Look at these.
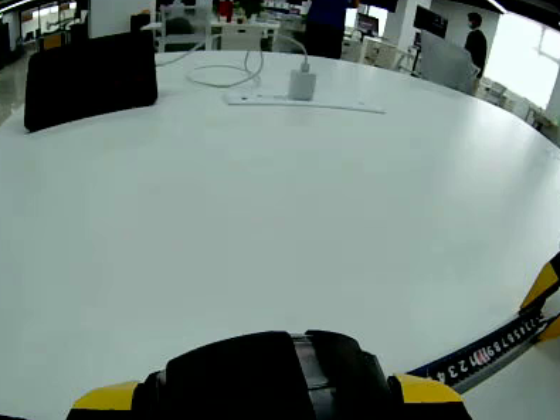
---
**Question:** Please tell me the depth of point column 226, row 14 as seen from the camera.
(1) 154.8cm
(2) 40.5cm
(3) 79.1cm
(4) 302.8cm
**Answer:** 4

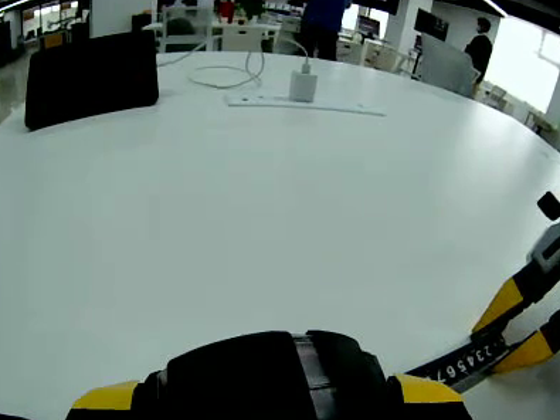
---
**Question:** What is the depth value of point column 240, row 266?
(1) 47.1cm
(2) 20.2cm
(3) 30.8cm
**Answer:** 2

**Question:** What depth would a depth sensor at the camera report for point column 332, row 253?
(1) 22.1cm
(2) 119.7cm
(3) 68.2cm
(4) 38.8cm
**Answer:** 1

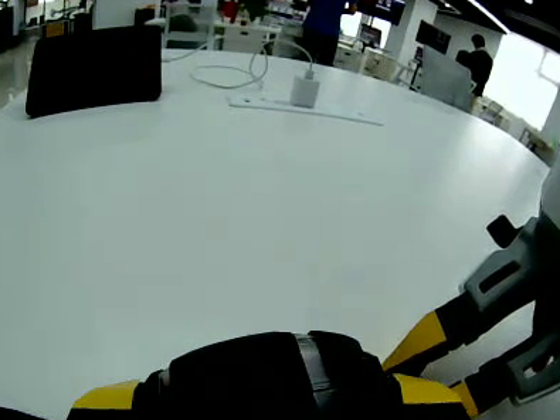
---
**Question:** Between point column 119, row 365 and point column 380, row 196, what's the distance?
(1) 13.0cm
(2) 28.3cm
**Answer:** 2

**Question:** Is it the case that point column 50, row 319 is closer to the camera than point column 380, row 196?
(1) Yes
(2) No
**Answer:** 1

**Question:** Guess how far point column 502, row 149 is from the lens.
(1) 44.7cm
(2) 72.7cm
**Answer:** 2

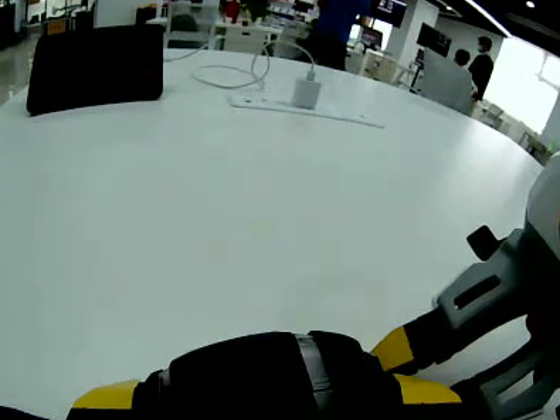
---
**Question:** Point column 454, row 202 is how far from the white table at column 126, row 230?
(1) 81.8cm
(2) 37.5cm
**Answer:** 2

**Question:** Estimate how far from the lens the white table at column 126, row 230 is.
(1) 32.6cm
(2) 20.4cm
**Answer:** 2

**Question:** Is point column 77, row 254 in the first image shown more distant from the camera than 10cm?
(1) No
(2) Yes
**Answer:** 2

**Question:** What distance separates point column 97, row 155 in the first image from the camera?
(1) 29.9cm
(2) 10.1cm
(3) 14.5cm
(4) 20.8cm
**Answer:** 1

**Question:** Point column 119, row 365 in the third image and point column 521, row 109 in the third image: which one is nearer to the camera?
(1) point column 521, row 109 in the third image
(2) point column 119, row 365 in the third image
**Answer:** 2

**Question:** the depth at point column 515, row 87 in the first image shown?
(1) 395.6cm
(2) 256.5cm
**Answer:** 1

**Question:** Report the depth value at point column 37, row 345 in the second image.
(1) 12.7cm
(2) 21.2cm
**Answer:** 1

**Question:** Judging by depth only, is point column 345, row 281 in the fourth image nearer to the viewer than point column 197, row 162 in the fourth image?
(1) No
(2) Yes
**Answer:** 2

